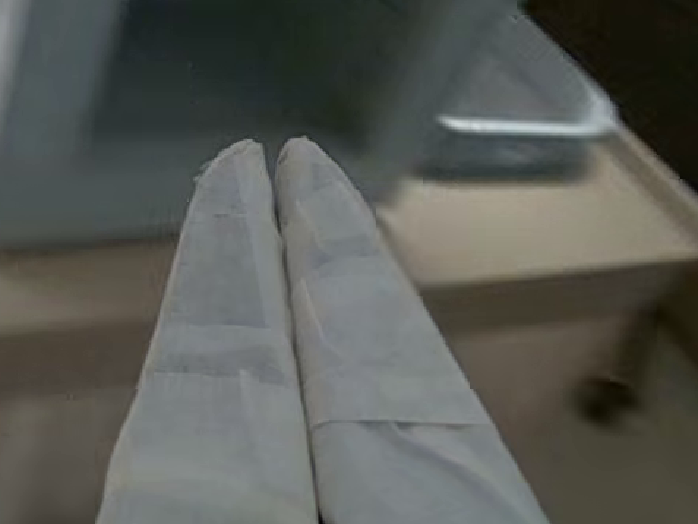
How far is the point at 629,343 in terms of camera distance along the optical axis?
249.9 cm

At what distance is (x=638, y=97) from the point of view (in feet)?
8.366

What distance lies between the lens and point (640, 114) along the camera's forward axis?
255.1 centimetres

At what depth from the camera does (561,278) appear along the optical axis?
913 mm

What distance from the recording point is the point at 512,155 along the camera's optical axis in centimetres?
95.8

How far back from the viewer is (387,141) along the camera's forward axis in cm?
74.8

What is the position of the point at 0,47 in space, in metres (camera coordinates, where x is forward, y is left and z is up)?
(0.513, 0.197, 0.122)

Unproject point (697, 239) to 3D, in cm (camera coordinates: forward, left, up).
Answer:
(101.5, -34.0, 2.4)

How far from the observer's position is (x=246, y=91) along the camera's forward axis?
2.628ft

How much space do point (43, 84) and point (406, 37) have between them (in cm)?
29.4

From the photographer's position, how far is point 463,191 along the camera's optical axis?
0.939 metres

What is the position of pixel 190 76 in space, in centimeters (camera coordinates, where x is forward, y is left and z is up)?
(79.2, 13.5, 15.7)

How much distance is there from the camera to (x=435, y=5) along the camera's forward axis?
0.687 m

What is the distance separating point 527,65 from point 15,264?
2.429ft

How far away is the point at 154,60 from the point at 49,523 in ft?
1.673

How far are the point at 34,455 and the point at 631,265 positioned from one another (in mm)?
607
